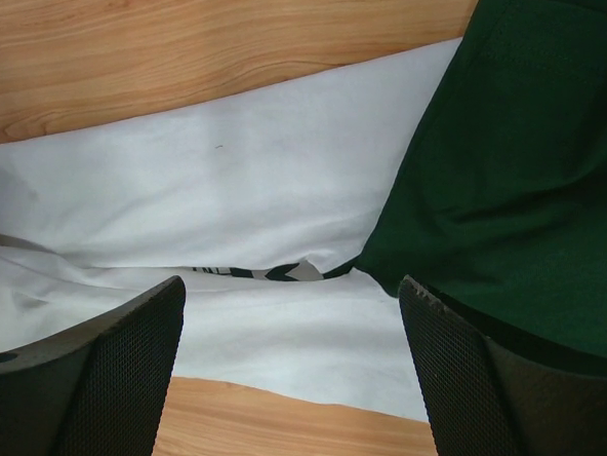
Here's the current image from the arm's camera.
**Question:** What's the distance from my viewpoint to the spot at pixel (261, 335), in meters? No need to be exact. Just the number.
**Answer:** 0.29

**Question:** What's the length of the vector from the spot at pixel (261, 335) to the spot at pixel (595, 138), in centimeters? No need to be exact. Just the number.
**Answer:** 23

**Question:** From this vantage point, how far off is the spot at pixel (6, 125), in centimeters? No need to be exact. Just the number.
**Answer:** 30

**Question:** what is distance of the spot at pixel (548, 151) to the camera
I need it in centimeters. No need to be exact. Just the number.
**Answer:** 18

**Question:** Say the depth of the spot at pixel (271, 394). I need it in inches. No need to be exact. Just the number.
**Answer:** 12

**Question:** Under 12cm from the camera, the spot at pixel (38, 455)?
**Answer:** Yes.

